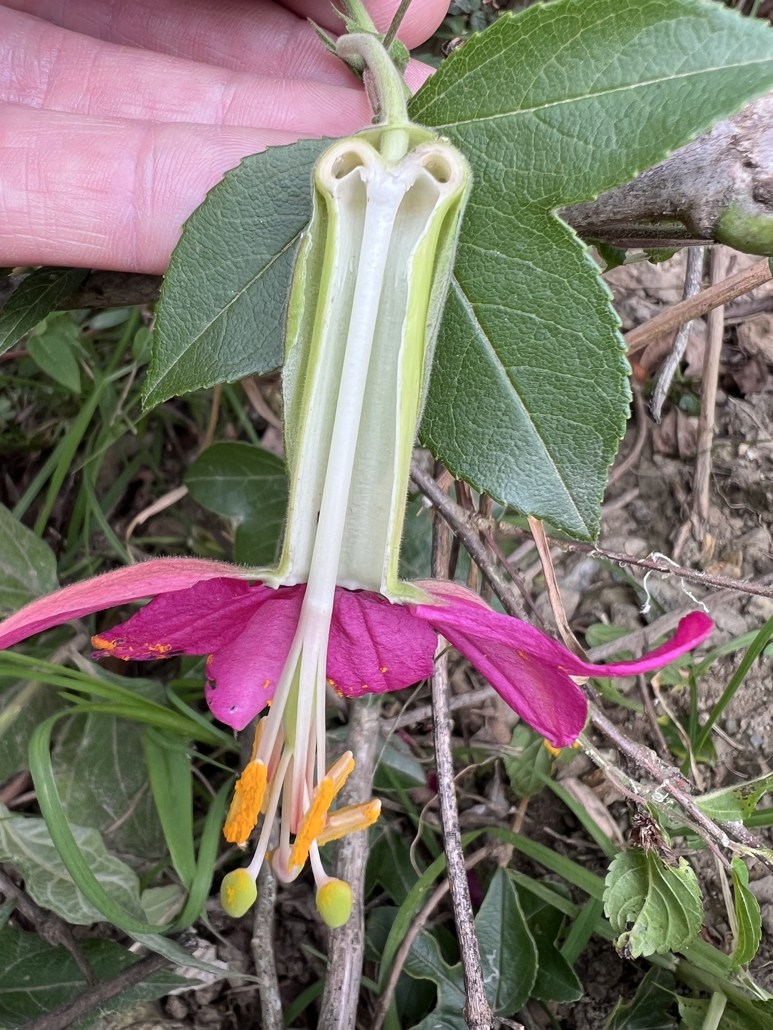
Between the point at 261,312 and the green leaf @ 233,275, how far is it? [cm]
Straight-line distance, the green leaf @ 233,275 to the point at 261,312: 0.7 cm.

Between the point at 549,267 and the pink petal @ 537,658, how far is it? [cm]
Straight-line distance, the pink petal @ 537,658 to the point at 549,267: 5.4 cm.

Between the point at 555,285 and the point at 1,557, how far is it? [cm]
Straight-line distance, the point at 1,557 to the point at 555,285: 12.3 cm.

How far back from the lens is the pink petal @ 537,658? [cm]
In camera coordinates, the pink petal @ 537,658 has a depth of 13.9 cm.

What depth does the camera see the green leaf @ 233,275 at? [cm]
Relative to the camera, the green leaf @ 233,275 sits at a depth of 16.6 cm.

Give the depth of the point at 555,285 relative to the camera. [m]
From the viewpoint of this photo, the point at 555,285 is 0.156 m away.

